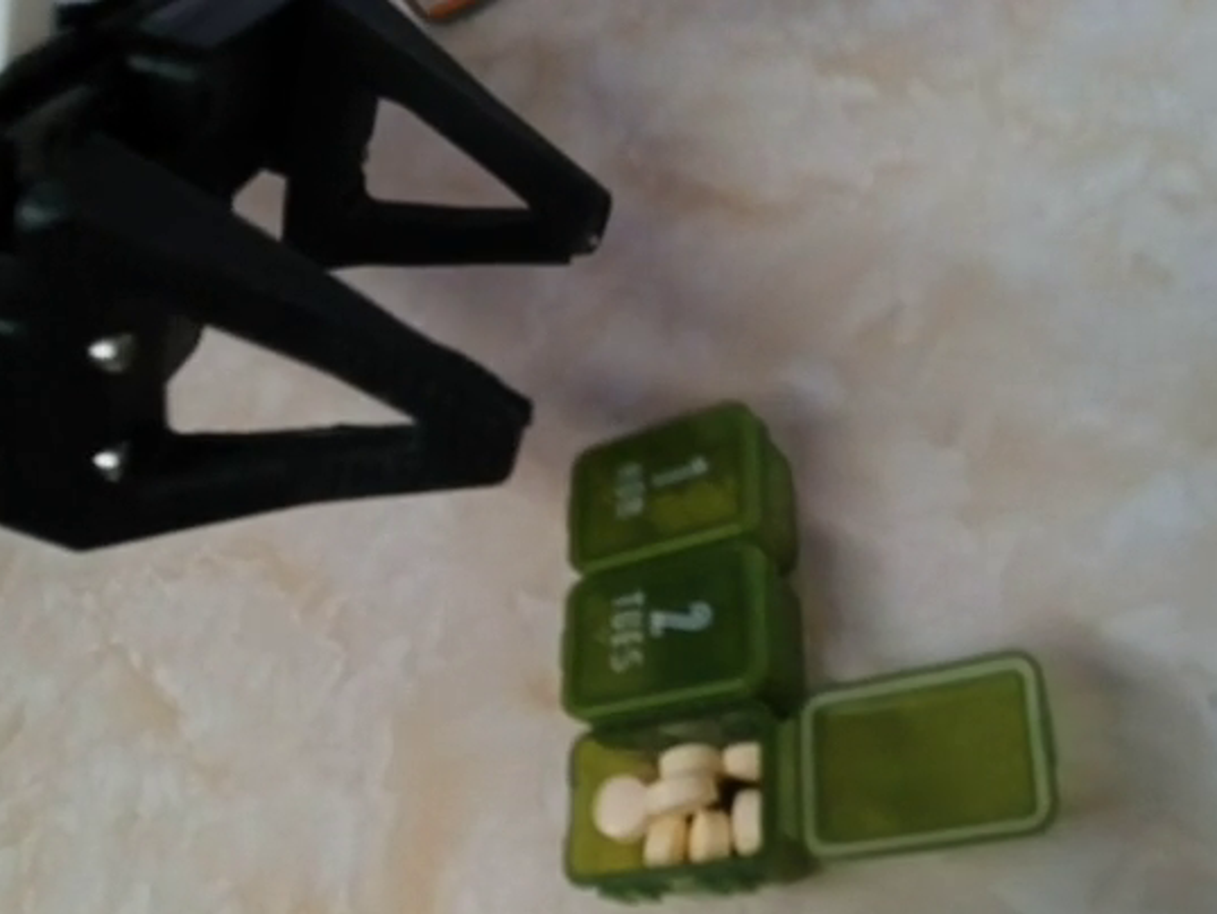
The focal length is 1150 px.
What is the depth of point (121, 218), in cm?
15.0
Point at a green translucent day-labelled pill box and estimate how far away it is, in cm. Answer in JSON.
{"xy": [693, 632], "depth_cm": 19.6}
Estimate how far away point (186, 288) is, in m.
0.16
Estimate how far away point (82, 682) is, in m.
0.33
